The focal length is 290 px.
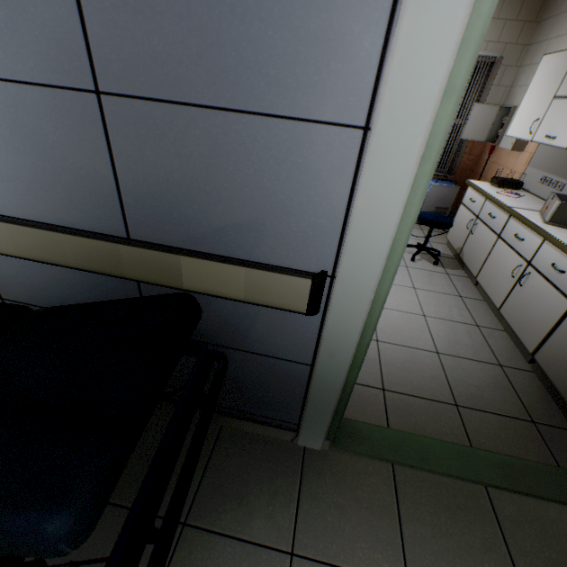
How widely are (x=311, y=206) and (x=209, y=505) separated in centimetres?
146

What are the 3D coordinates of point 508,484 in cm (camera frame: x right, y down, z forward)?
(123, 110, 157)

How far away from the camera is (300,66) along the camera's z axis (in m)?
0.75

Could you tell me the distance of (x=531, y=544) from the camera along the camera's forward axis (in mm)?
1382

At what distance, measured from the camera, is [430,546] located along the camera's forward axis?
1.34 meters

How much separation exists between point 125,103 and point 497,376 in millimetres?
2866

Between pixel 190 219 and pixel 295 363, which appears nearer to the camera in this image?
pixel 190 219

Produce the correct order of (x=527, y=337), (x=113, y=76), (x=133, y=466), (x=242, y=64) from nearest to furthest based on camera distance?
(x=242, y=64)
(x=113, y=76)
(x=133, y=466)
(x=527, y=337)

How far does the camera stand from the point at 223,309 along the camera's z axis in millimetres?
1254

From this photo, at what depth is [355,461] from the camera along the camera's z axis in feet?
5.31

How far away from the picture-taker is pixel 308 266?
42.0 inches

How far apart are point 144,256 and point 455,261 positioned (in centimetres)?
405

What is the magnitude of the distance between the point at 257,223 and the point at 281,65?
1.48 ft

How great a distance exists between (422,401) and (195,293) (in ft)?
5.65

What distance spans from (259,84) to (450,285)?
3326 millimetres

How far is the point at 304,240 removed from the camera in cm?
101

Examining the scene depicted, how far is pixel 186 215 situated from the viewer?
1.05 meters

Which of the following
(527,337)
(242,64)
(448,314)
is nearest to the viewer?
(242,64)

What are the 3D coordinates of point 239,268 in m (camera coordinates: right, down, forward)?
(-0.16, -0.05, 1.06)

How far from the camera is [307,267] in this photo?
1.07 m

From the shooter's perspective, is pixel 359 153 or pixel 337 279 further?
pixel 337 279

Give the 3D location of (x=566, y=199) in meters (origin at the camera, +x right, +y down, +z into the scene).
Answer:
(2.63, -0.78, 2.68)
